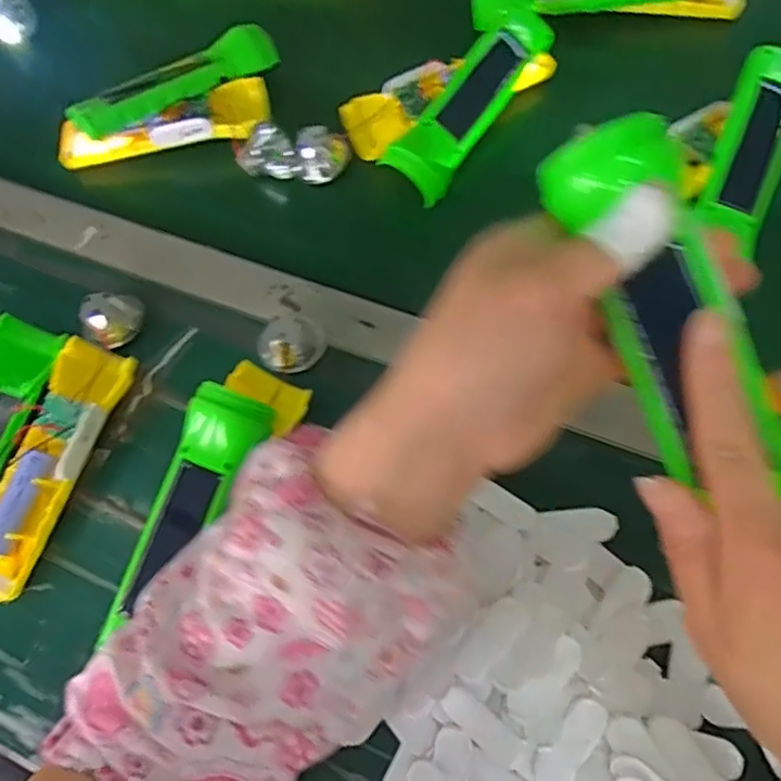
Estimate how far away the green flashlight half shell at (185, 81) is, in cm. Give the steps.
Edges: (81, 131), (271, 39)
True size ≈ 16.4 cm
Size in pixels = √((271 − 81)² + (131 − 39)²) = 211 px
Focal length ≈ 650 px
Distance from the camera = focal length × true size ÷ size in pixels = 650 × 16.4 ÷ 211 = 50.5 cm
